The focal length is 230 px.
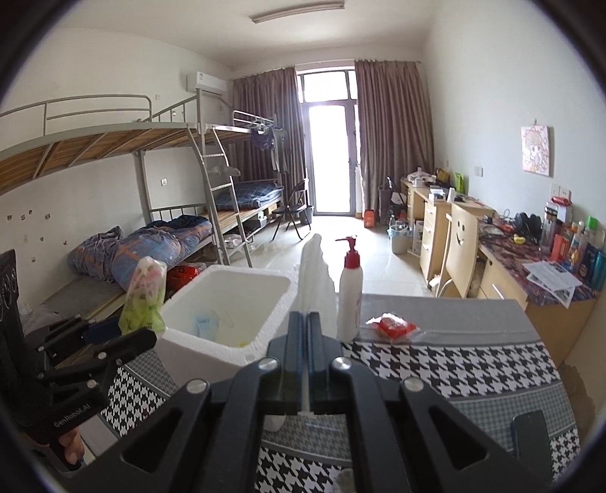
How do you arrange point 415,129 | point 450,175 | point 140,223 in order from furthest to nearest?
point 415,129
point 450,175
point 140,223

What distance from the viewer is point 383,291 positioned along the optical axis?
6.220ft

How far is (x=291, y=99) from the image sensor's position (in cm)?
320.7

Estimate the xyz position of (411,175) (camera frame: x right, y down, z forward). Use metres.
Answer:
(1.441, -1.102, 2.731)

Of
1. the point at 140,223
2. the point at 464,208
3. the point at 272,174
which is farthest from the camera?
the point at 272,174

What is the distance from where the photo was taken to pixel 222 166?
2002 mm

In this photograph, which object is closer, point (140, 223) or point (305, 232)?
point (140, 223)

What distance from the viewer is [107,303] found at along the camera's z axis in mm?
1014

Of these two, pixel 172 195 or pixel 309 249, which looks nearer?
pixel 309 249

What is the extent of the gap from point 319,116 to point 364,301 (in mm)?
3771

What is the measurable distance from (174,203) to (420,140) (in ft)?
12.203

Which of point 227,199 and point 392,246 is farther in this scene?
point 227,199

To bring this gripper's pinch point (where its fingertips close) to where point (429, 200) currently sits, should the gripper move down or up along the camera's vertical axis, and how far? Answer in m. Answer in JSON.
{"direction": "up", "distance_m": 0.511}

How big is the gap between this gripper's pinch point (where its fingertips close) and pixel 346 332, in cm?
29.9

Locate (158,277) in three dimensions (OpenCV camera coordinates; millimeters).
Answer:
(-112, 15, 154)

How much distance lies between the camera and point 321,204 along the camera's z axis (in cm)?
397.8

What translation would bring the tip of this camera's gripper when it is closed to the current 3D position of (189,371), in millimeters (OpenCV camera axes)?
(-138, 99, 101)

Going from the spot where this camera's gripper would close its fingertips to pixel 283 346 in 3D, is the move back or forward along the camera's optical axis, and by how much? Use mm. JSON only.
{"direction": "back", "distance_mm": 37}

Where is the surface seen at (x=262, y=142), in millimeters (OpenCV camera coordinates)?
(-538, -1510, 2724)

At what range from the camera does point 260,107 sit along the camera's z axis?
3368mm

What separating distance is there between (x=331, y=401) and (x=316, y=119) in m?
4.101

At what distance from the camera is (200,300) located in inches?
12.98

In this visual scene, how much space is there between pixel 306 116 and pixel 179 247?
10.312ft

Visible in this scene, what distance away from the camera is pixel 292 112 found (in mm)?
3298

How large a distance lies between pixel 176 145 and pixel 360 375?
3.224 metres

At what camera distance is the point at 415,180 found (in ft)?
8.041

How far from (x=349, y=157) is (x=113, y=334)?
3.915 metres
